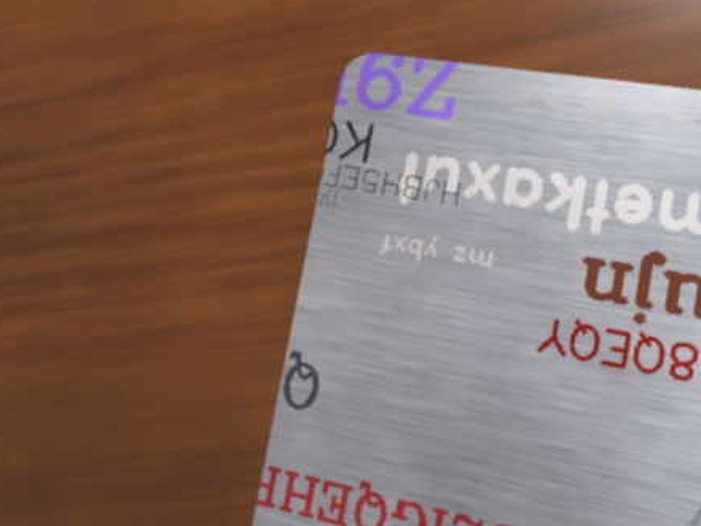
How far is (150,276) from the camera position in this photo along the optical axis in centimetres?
37.0

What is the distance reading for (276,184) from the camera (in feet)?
1.177

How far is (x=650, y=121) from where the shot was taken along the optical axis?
0.321 m

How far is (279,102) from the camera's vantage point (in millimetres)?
362

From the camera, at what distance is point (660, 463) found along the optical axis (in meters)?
0.310

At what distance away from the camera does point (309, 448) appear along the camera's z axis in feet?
1.130

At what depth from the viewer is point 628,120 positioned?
1.060 ft

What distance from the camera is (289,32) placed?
363 millimetres

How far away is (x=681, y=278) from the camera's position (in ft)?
1.028
